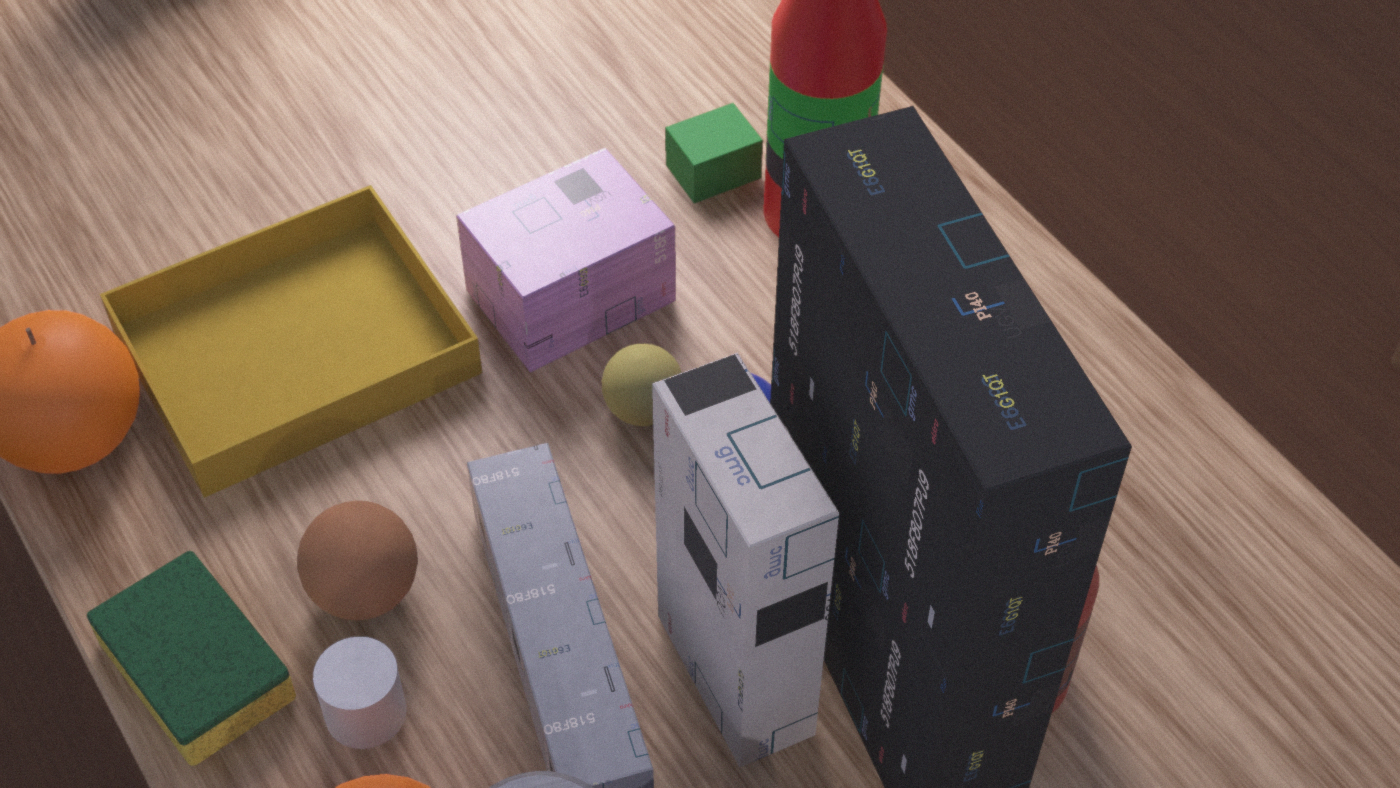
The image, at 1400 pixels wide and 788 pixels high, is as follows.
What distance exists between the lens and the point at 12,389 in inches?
36.50

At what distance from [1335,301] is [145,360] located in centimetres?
166.7

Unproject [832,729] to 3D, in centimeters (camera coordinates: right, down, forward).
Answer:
(6.2, 15.7, 89.2)

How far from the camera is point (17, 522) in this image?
0.964 metres

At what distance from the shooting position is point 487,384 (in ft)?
3.347

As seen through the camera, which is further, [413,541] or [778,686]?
[413,541]

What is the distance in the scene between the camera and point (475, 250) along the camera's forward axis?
3.319ft

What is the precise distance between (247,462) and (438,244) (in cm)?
18.3

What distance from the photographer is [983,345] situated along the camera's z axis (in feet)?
2.235

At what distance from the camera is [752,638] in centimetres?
79.3

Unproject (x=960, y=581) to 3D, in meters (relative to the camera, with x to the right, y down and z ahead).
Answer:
(0.094, 0.068, 0.692)

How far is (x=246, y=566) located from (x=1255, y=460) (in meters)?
0.517

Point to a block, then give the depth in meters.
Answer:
(713,152), 1.086 meters

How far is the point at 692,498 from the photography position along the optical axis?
79.2 cm

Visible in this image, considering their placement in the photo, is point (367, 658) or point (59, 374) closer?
point (367, 658)

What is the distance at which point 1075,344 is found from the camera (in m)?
1.039

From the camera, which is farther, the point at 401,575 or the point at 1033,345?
the point at 401,575

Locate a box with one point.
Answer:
[935, 455]

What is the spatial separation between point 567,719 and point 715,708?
7.8 centimetres
